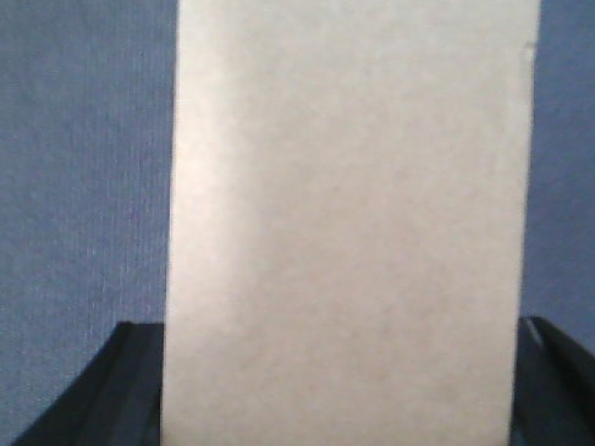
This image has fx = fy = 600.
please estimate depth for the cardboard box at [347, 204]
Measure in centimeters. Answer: I'd say 7.7 cm.
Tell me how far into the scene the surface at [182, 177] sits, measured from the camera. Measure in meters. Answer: The surface at [182, 177] sits about 0.078 m away.
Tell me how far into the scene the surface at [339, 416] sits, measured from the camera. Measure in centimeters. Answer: About 7.9 cm from the camera.
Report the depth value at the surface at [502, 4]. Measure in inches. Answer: 3.0 in or so.
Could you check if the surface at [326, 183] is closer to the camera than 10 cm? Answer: yes
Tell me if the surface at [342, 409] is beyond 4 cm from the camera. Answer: yes
